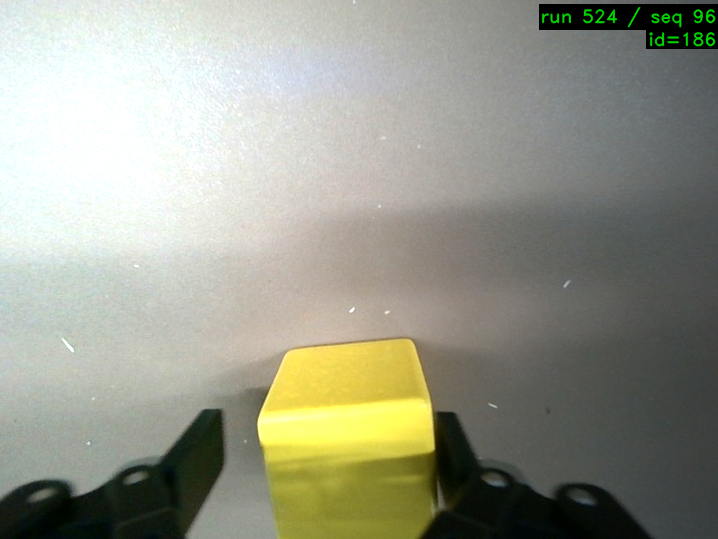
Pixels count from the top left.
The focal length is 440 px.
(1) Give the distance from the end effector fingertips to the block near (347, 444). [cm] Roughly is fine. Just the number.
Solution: 4
